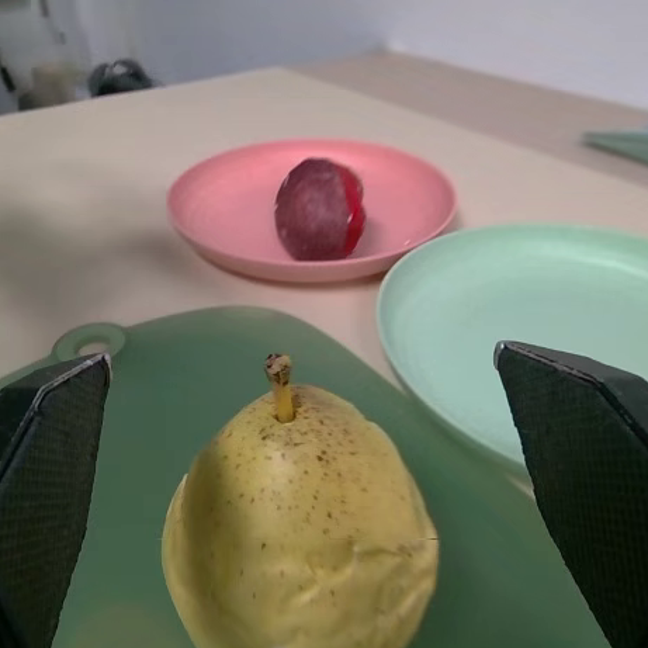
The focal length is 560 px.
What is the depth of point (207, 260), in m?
0.35
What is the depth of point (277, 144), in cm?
45.2
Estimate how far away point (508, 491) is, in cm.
20.2
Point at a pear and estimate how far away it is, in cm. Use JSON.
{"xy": [298, 512], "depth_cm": 11.6}
